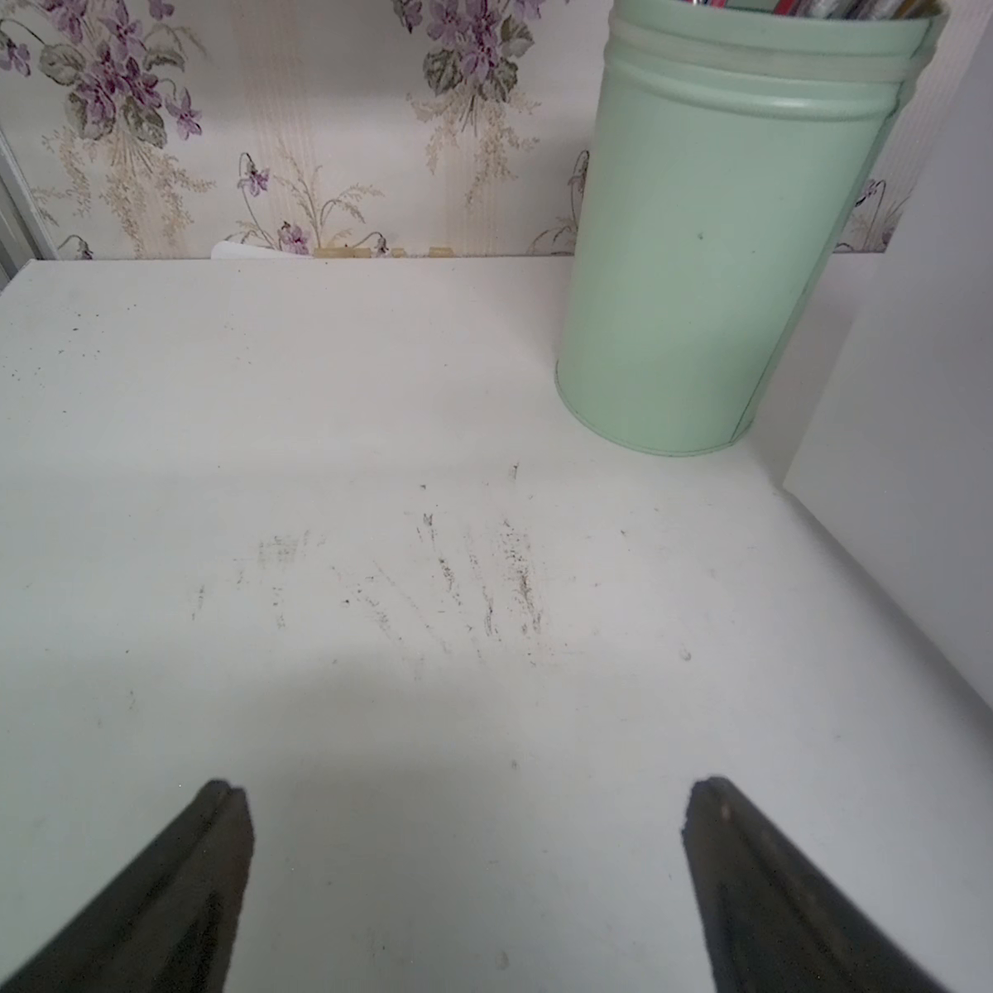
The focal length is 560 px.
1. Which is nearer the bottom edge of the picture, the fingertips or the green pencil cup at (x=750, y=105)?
The fingertips.
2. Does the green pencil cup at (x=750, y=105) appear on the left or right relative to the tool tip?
Right.
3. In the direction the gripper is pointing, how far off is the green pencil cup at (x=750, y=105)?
0.137 meters.
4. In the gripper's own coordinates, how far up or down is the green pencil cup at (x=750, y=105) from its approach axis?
Up: 0.109 meters.
